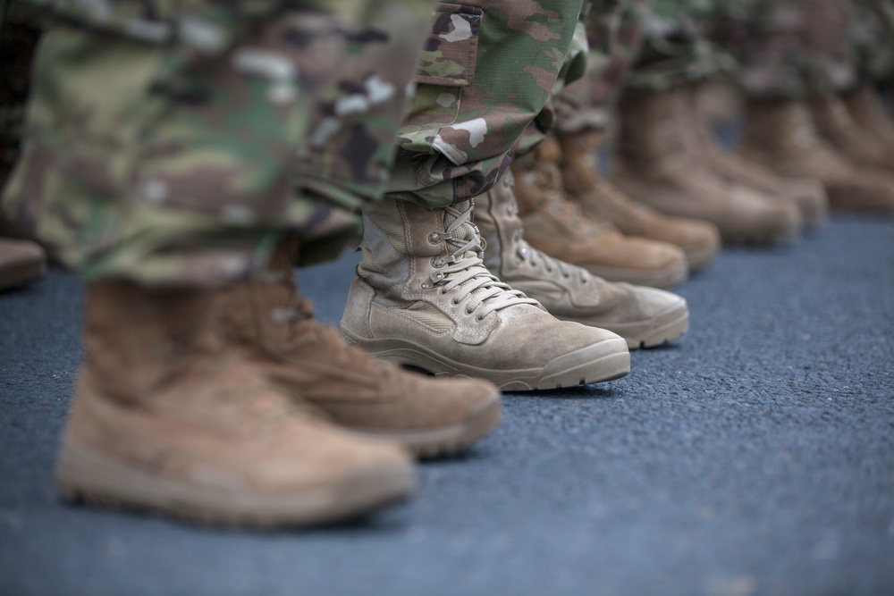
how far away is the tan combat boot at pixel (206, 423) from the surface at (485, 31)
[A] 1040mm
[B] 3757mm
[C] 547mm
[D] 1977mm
C
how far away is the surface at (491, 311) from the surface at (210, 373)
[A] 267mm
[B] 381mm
B
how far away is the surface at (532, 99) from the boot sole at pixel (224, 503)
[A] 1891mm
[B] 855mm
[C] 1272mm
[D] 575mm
D
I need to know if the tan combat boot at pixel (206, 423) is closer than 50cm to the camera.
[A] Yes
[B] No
B
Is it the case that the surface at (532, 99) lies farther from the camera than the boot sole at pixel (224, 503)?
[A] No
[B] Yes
B
